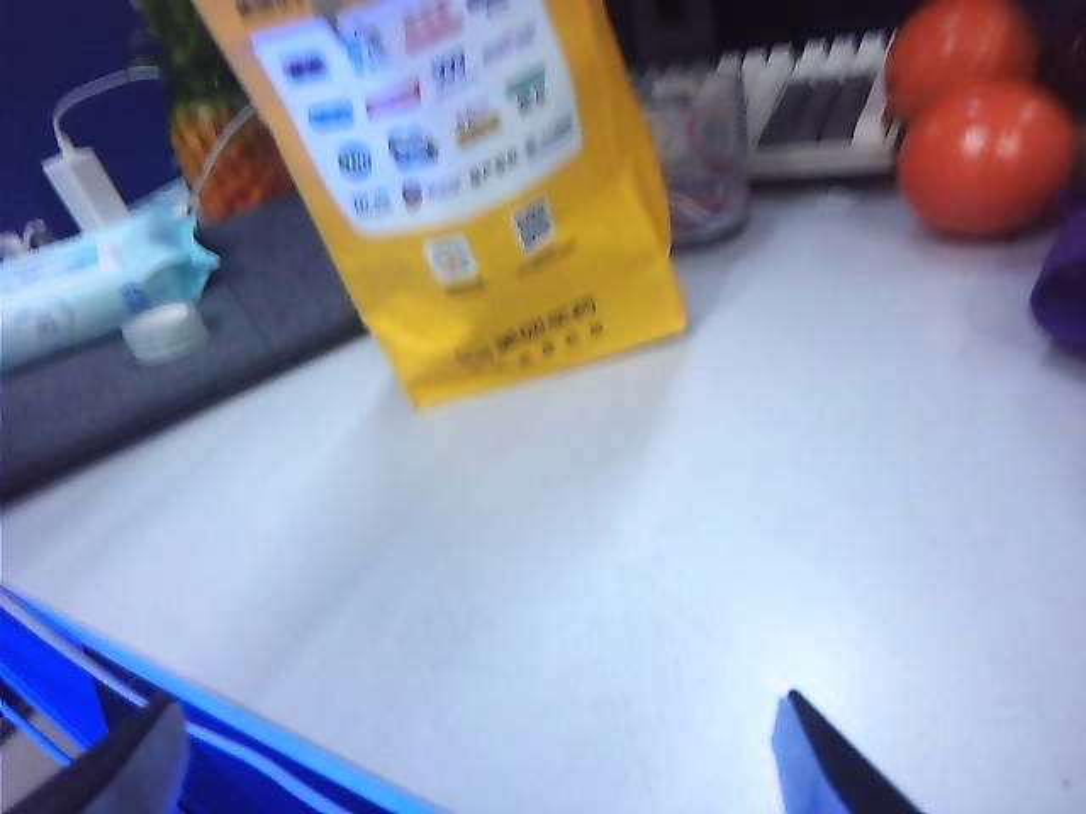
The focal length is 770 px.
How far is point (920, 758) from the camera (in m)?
0.21
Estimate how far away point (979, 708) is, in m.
0.22
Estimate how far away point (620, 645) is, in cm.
26.4
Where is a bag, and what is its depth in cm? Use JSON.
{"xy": [465, 143], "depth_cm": 33.2}
